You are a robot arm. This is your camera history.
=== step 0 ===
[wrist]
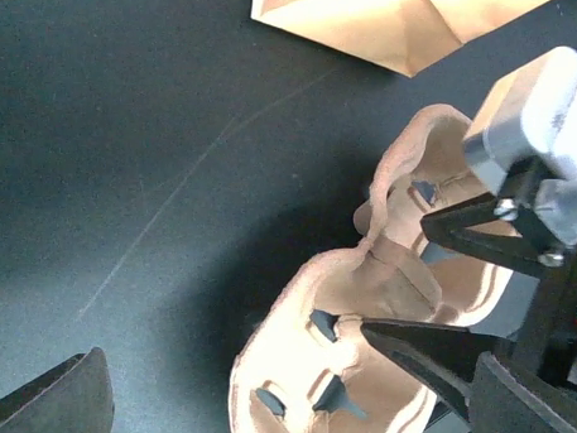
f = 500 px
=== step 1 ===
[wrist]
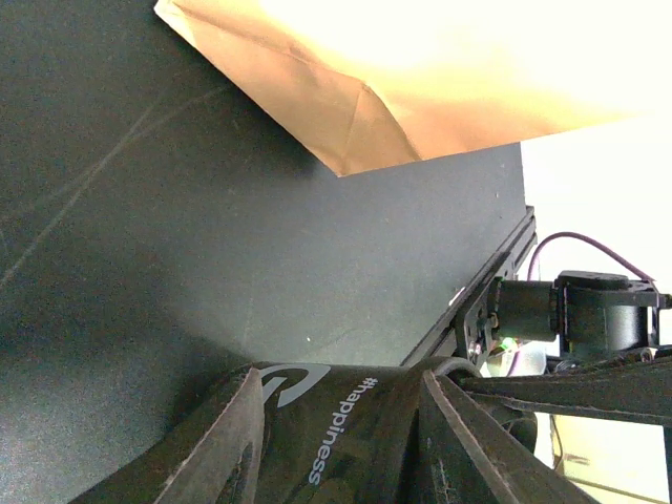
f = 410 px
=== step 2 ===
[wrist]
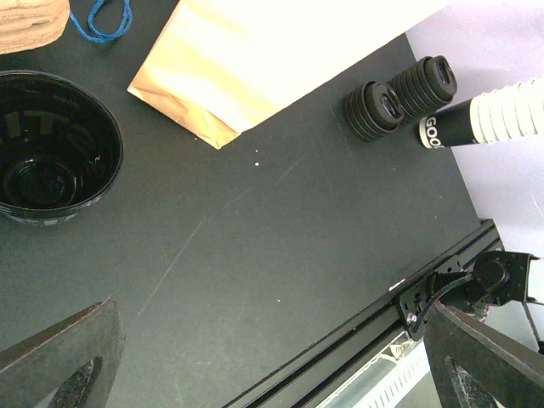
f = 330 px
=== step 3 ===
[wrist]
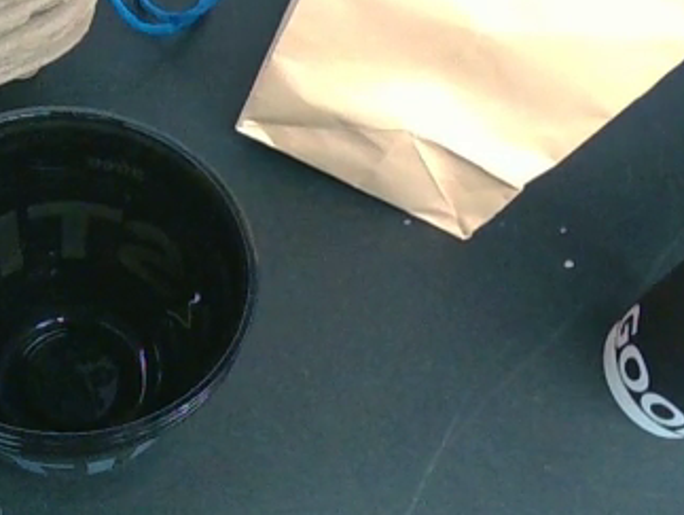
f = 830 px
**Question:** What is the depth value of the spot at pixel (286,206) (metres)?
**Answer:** The spot at pixel (286,206) lies at roughly 0.351m from the camera.

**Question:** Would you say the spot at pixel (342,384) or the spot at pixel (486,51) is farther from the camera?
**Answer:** From the camera's viewpoint, the farther of the spot at pixel (342,384) and the spot at pixel (486,51) is the spot at pixel (342,384).

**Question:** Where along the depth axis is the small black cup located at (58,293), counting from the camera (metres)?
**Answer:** The small black cup located at (58,293) lies at roughly 0.282m from the camera.

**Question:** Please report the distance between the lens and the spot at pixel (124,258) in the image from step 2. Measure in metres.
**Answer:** The spot at pixel (124,258) in the image from step 2 is at a depth of 0.299m.

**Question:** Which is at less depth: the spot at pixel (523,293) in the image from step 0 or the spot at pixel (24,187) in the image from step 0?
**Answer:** Comparing the spot at pixel (523,293) in the image from step 0 with the spot at pixel (24,187) in the image from step 0, the nearer to the camera is the spot at pixel (24,187) in the image from step 0.

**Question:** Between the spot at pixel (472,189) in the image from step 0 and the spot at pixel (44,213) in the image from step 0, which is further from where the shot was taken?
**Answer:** Seen from the camera, of the spot at pixel (44,213) in the image from step 0 and the spot at pixel (472,189) in the image from step 0 the further one is the spot at pixel (472,189) in the image from step 0.

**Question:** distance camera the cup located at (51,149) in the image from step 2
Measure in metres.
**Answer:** Looking through the camera, the cup located at (51,149) in the image from step 2 is about 0.265m away.

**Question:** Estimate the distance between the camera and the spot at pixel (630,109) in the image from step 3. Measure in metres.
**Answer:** The spot at pixel (630,109) in the image from step 3 is at a depth of 0.438m.

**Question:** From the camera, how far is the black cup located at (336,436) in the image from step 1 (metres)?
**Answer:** The black cup located at (336,436) in the image from step 1 has a depth from the camera of 0.103m.

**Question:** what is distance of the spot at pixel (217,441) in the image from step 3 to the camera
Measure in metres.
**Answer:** Measured from the camera, the spot at pixel (217,441) in the image from step 3 is 0.299m away.

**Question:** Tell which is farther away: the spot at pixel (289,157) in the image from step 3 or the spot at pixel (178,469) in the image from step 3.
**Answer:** Checking the spot at pixel (289,157) in the image from step 3 against the spot at pixel (178,469) in the image from step 3, the farther from the camera turns out to be the spot at pixel (289,157) in the image from step 3.

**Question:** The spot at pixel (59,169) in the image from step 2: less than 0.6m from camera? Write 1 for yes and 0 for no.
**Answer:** 1

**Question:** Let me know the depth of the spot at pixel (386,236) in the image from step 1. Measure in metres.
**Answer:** The camera depth at the spot at pixel (386,236) in the image from step 1 is 0.280m.

